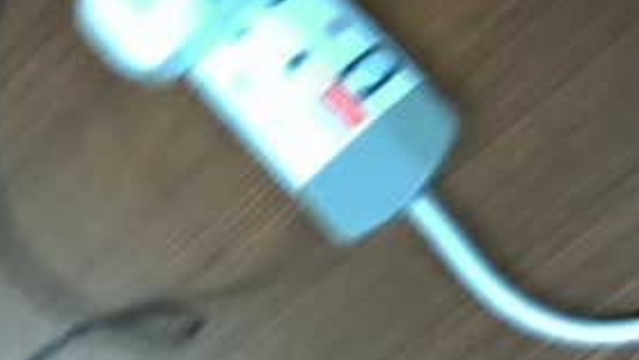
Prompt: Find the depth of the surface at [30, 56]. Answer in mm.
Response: 357

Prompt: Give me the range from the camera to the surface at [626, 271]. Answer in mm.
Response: 308

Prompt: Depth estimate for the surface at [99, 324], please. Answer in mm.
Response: 342

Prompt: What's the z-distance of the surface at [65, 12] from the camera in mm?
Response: 355

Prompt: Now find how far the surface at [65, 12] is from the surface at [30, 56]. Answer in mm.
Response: 28

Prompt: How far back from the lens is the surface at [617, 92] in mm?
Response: 312

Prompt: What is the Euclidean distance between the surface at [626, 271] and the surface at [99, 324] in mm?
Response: 229

